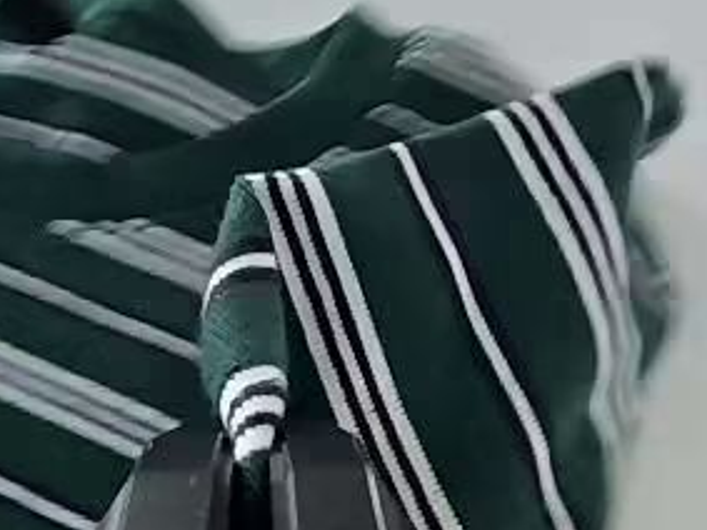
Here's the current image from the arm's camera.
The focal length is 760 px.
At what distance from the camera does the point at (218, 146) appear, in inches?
About 6.7 in.

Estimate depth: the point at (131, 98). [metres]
About 0.191 m.

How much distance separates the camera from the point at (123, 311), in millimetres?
About 147 mm.

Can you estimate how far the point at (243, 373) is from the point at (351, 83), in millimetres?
About 107 mm.

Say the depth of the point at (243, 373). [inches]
About 3.8 in.

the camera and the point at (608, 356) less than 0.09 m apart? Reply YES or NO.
NO.

